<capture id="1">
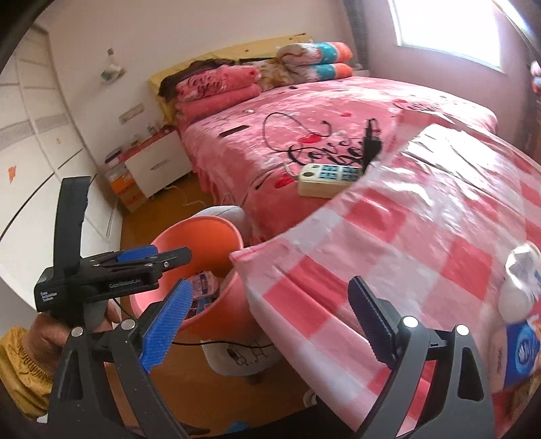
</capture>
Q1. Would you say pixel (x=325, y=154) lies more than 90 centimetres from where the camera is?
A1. no

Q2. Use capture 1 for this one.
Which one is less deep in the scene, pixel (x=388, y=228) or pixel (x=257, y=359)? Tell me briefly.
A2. That's pixel (x=388, y=228).

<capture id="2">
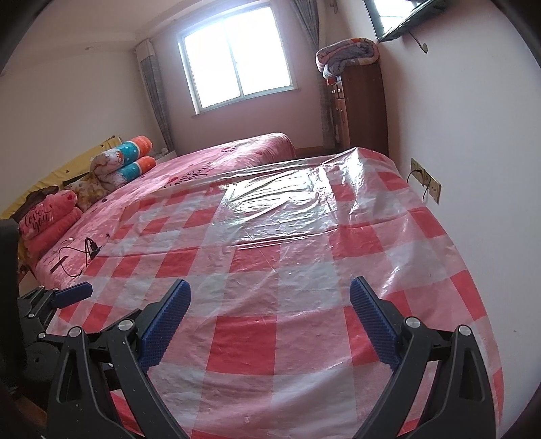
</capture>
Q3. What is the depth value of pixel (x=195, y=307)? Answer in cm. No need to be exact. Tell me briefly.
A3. Looks like 19 centimetres.

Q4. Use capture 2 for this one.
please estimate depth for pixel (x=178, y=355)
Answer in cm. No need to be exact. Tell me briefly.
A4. Maybe 15 centimetres.

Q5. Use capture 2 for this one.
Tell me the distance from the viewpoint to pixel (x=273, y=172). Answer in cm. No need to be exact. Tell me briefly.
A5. About 44 centimetres.

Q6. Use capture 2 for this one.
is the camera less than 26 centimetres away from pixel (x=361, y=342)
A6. yes

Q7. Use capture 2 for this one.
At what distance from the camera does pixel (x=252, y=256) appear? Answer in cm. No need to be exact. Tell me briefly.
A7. The camera is 24 centimetres from pixel (x=252, y=256).

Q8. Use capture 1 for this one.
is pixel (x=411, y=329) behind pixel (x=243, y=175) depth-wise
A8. no

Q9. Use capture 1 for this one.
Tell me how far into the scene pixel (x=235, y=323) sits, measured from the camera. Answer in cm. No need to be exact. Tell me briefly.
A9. Roughly 30 centimetres from the viewpoint.

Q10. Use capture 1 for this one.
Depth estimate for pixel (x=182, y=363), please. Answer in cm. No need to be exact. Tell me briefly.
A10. 65 centimetres from the camera.

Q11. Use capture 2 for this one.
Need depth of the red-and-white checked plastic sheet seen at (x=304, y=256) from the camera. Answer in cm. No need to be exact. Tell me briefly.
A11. Looks like 22 centimetres.

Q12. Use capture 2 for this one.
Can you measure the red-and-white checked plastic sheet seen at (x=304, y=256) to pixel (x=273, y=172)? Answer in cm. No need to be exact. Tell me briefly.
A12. That's roughly 26 centimetres.

